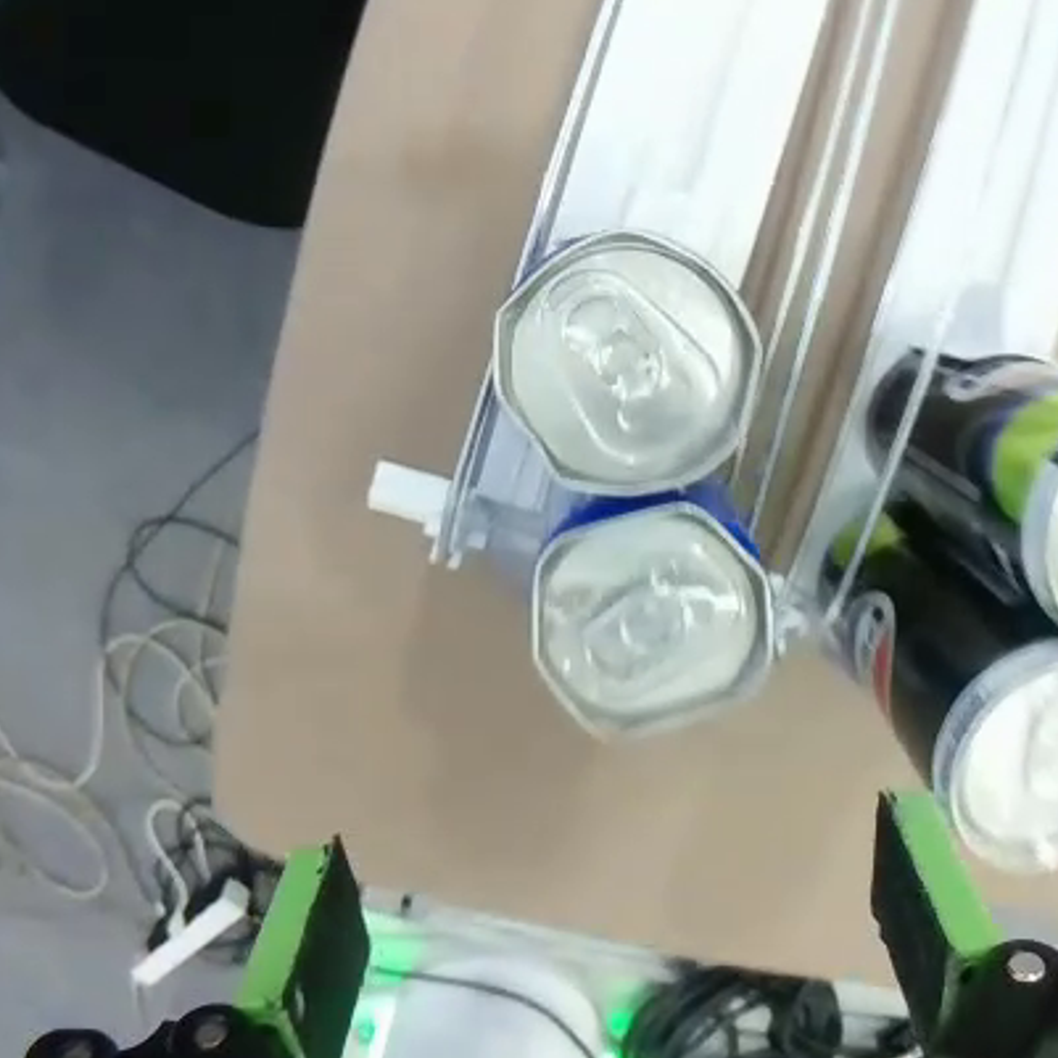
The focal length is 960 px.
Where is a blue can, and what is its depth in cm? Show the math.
Pixel: (655, 600)
Edges: (533, 626), (771, 596)
Size in the image = √((771 - 533)² + (626 - 596)²) = 240 px
Real size ≈ 4.9 cm
Depth = focal length × real size / size in the image = 960 × 4.9 / 240 = 19.6 cm
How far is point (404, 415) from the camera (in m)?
0.33
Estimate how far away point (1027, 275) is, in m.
0.30
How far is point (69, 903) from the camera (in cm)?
144.0
